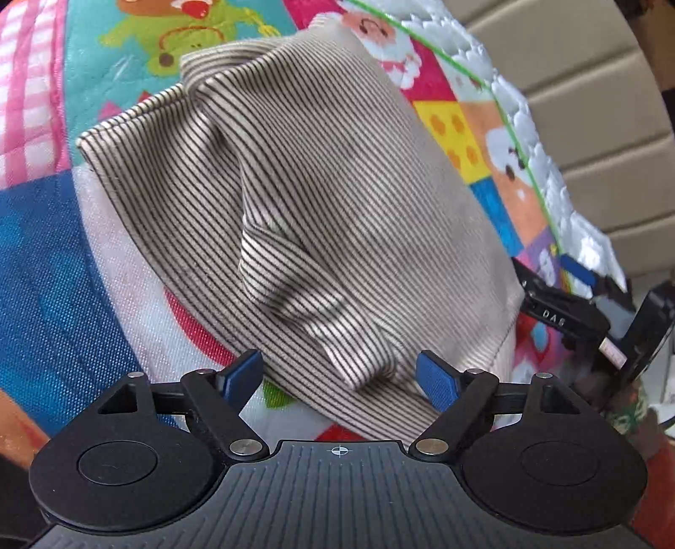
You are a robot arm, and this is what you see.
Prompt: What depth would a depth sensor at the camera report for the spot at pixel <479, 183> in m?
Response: about 0.316m

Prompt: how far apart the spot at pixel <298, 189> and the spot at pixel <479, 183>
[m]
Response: about 0.253m

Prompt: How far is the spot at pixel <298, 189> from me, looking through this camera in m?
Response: about 0.146m

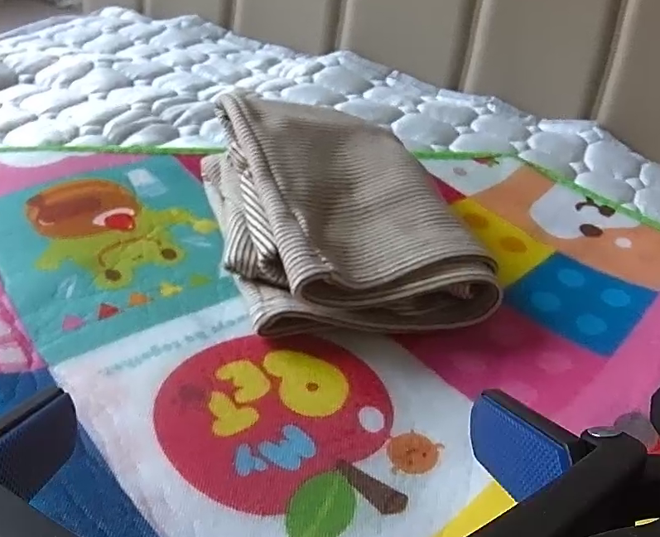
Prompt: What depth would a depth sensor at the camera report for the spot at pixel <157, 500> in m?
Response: about 0.269m

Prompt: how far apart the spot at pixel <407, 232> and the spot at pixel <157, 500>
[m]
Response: about 0.227m

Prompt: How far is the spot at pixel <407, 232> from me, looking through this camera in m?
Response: about 0.401m

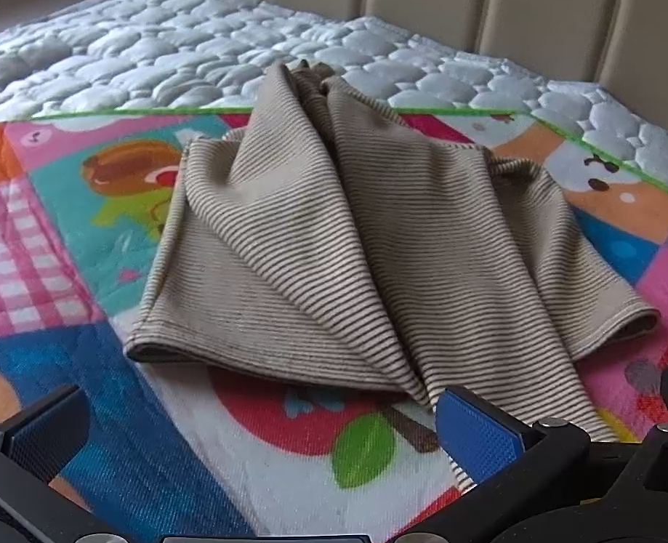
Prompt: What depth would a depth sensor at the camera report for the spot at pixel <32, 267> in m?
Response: about 0.328m

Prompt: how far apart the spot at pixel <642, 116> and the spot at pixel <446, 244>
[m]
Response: about 0.516m

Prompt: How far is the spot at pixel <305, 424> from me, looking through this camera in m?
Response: about 0.278m

